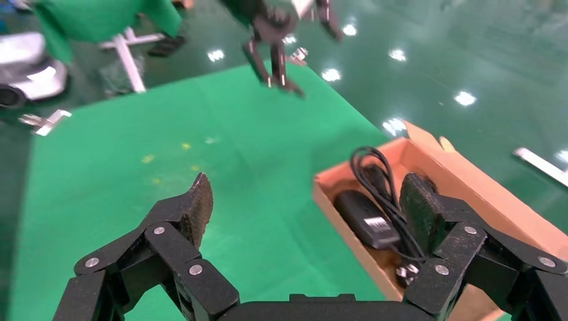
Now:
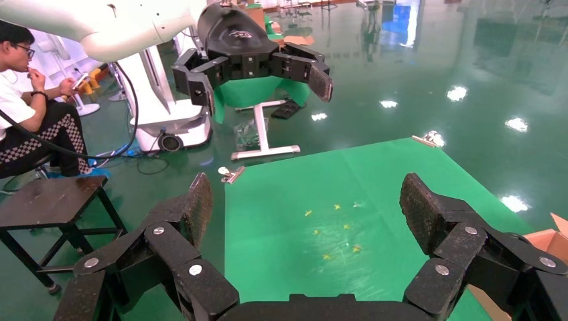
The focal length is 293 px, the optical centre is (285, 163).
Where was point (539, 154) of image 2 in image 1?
[410, 77]
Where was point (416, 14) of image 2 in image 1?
out of view
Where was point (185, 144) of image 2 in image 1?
[29, 96]
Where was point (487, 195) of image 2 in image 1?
[352, 113]
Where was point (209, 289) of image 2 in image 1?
on the gripper
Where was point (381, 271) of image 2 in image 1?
[232, 215]
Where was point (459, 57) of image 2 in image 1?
out of view
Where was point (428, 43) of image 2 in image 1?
out of view
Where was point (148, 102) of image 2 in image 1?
out of view
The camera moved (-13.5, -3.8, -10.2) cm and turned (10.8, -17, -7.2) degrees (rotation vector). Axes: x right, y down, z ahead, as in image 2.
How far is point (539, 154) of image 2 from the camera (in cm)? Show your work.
In image 1: (410, 77)
Lens distortion: small
Corrected for the turn = (410, 77) rotated by (-10.8, 17, 7.2) degrees = (533, 148)
Parallax in x = 533 - 539 = -6 px, too small to triangulate
Estimated depth ≈ 186.1 cm
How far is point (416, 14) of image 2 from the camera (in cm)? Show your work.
In image 1: out of view, so can't triangulate
Estimated depth ≈ 423.5 cm
